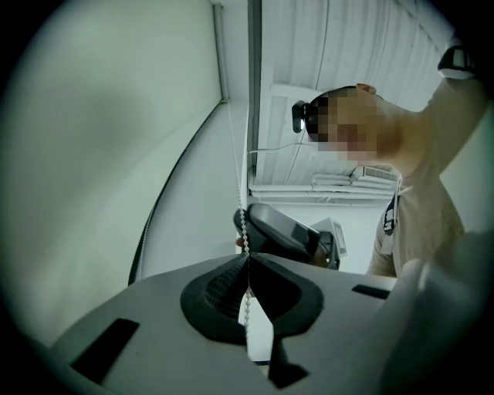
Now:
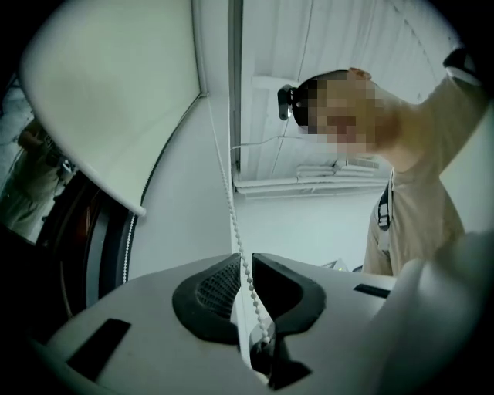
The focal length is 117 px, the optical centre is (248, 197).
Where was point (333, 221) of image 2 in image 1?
[346, 232]
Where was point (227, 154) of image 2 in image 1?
[242, 159]
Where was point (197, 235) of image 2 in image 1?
[209, 223]
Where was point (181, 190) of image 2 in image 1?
[199, 184]
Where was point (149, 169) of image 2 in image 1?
[172, 165]
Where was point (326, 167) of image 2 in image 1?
[343, 176]
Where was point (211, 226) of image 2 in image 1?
[221, 216]
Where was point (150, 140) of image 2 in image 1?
[175, 140]
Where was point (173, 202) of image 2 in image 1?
[191, 194]
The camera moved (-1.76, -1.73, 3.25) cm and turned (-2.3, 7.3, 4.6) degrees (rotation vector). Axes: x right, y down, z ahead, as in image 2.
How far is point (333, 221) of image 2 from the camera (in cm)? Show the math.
Same point in image 1: (346, 232)
Lens distortion: too large to triangulate
Estimated depth ≈ 201.6 cm
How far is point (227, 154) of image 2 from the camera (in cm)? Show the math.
Same point in image 1: (242, 159)
Lens distortion: small
With the camera's turn undone = (242, 159) rotated by (2.3, -7.3, -4.6) degrees = (223, 154)
Disparity in x = 223 - 227 = -4 px, too small to triangulate
Estimated depth ≈ 33.7 cm
